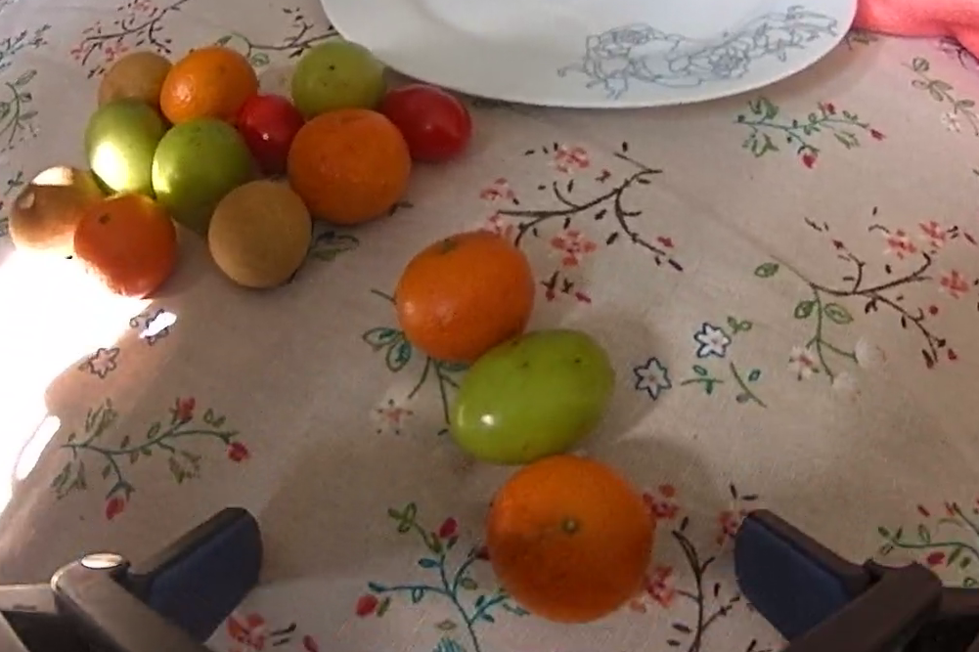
[request] Verify: width of the green fruit at pixel (532,396) > 1.2 cm?
[reply] yes
[request] The green fruit at pixel (532,396) — real length (centimetres)?
[reply] That's around 3.6 cm.
[request] What's the range from the camera to the green fruit at pixel (532,396) (centimetres)?
[reply] Its depth is about 14.6 cm.
